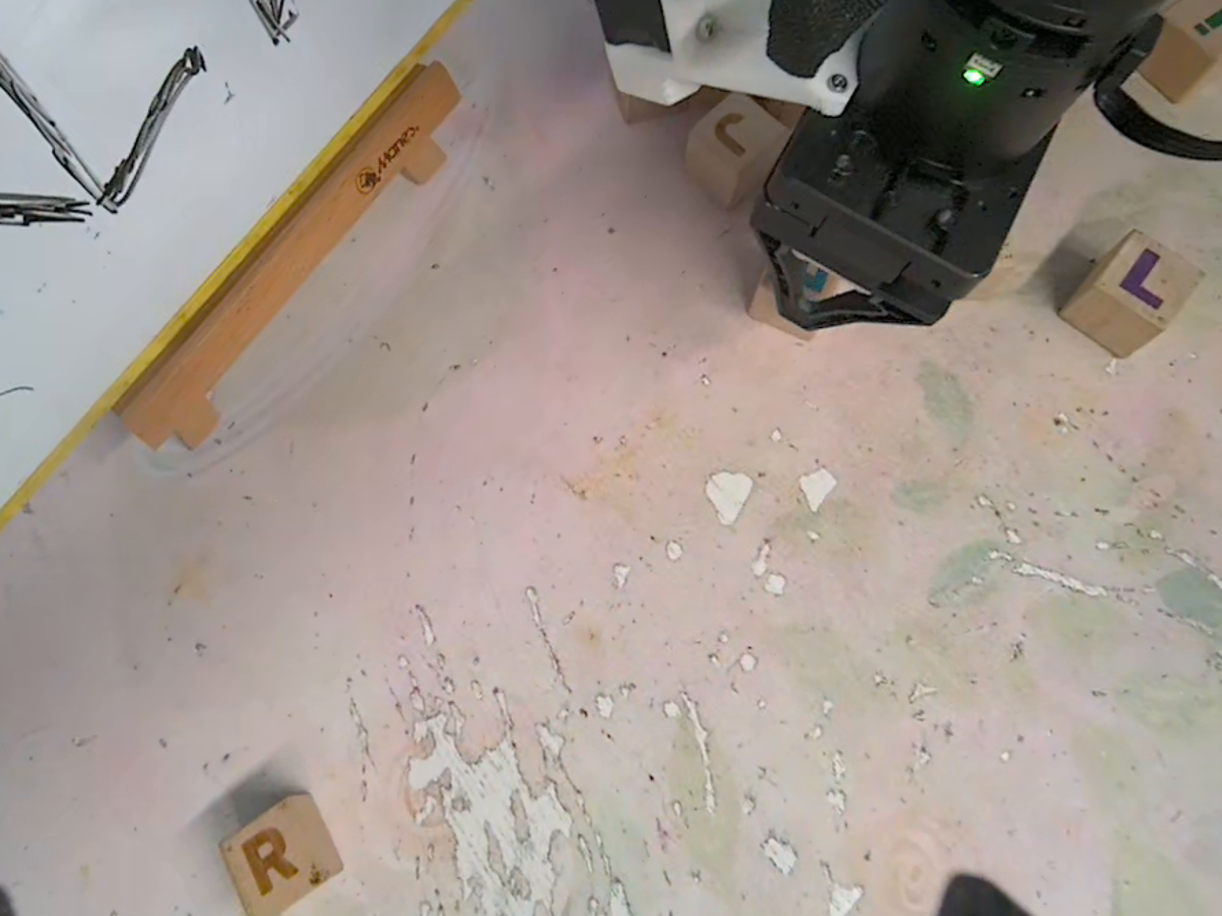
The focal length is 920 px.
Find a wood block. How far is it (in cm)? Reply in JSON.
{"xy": [279, 852], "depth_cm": 33.0}
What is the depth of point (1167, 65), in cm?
39.8
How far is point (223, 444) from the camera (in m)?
0.41
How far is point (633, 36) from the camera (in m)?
0.30
